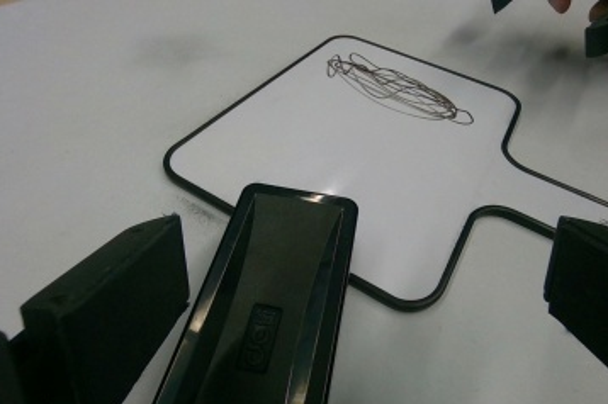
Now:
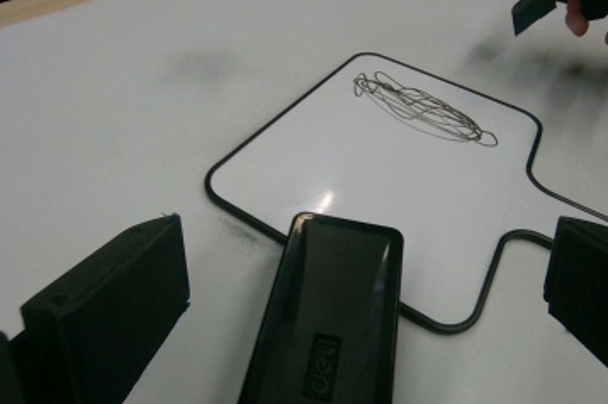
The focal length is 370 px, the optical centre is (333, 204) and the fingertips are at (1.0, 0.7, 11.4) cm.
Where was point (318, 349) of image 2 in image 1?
[256, 320]
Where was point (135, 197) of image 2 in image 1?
[91, 177]
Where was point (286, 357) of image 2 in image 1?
[221, 327]
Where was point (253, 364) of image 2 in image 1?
[184, 336]
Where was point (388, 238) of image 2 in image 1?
[341, 208]
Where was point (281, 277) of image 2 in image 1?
[223, 248]
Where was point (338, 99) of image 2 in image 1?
[310, 80]
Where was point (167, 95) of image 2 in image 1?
[134, 78]
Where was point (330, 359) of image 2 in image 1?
[268, 329]
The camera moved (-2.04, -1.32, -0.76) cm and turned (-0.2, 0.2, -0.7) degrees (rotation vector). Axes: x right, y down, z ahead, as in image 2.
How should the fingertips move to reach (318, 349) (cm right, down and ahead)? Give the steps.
In image 1: (256, 320)
Lens distortion: small
Without the rotation = (256, 320) rotated by (0.2, -0.2, 0.7) degrees = (253, 318)
Parallax in x = 253 - 318 = -65 px
Pixels from centre = 253 - 333 = -80 px
Depth = (focal length × move right - pixels from centre × move ahead) / parallax = (370 × (-2.04) - (-80) × (-0.76)) / (-65) = (-754.8 - 60.8) / (-65) = -815.6 / (-65) = 12.5 cm
Right of the camera = (x - centre x) × depth / focal length = (318 - 333) × 12.5 / 370 = -0.5 cm
Down from the camera = (y - centre y) × depth / focal length = (349 - 204) × 12.5 / 370 = 4.9 cm
From the fingertips = (right, down, depth) - fingertips = (-0.5, 4.9, 12.5) - (1.0, 0.7, 11.4) = (-1.5, 4.2, 1.1) cm
Between the fingers? no
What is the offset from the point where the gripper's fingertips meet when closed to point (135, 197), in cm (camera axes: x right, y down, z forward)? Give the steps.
In image 1: (91, 177)
Lens distortion: small
Without the rotation = (91, 177) rotated by (0.2, -0.2, 0.7) degrees = (89, 173)
Parallax in x = 89 - 135 = -46 px
Pixels from centre = 89 - 333 = -244 px
Depth = (focal length × move right - pixels from centre × move ahead) / parallax = (370 × (-2.04) - (-244) × (-0.76)) / (-46) = (-754.8 - 185.44) / (-46) = -940.24 / (-46) = 20.4 cm
Right of the camera = (x - centre x) × depth / focal length = (135 - 333) × 20.4 / 370 = -10.9 cm
Down from the camera = (y - centre y) × depth / focal length = (197 - 204) × 20.4 / 370 = -0.4 cm
From the fingertips = (right, down, depth) - fingertips = (-10.9, -0.4, 20.4) - (1.0, 0.7, 11.4) = (-11.9, -1.1, 9.0) cm
Between the fingers? no
